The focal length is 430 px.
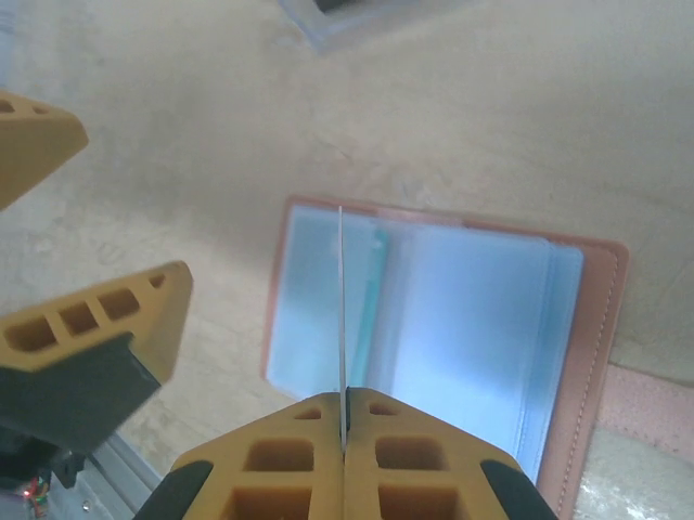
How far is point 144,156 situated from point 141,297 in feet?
0.78

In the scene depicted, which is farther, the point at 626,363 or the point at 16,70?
the point at 16,70

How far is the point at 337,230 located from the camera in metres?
0.20

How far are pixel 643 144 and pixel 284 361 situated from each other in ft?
0.59

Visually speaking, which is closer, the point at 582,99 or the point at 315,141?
the point at 582,99

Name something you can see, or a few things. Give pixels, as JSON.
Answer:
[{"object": "thin credit card", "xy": [342, 304]}]

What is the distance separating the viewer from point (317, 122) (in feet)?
0.74

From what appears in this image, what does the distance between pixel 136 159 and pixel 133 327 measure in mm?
259

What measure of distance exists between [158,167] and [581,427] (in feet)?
1.01

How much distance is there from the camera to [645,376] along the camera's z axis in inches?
5.43

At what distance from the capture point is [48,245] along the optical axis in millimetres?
448

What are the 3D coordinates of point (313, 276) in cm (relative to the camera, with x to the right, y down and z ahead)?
(-1.5, 1.0, 21.4)

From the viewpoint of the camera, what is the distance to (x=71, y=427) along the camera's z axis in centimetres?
12.6

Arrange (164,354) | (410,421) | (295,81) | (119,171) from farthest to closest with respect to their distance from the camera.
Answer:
(119,171), (295,81), (164,354), (410,421)

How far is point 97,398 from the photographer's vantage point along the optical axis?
0.13 m

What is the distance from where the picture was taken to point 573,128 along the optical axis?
0.502 feet

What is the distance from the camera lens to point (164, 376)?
5.69 inches

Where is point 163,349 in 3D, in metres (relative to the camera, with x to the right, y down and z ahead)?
(-0.058, 0.030, 0.137)
